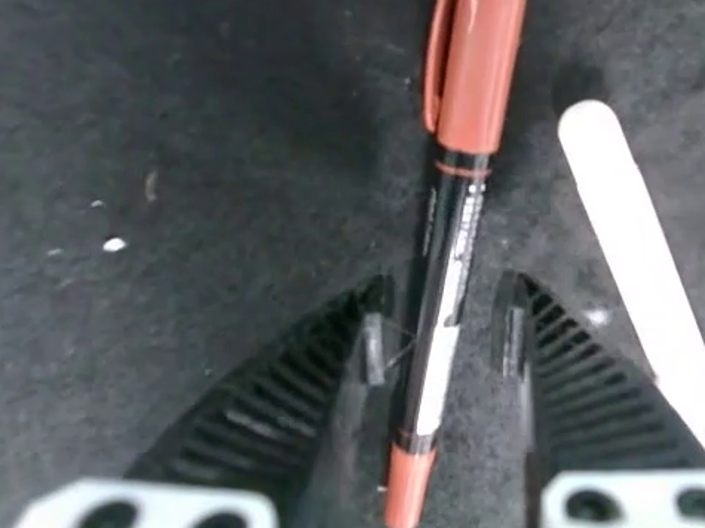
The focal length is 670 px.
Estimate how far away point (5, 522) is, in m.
0.175
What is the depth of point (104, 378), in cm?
15.8
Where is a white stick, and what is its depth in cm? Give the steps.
Position in the image: (612, 187)
Endpoints: (639, 337), (693, 316)
Size in pixels = √((693 - 639)² + (337 - 316)²) = 58 px
True size ≈ 1.3 cm
Depth = focal length × true size / size in pixels = 670 × 1.3 / 58 = 15.0 cm
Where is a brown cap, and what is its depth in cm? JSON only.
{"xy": [410, 469], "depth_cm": 16.0}
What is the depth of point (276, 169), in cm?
14.0
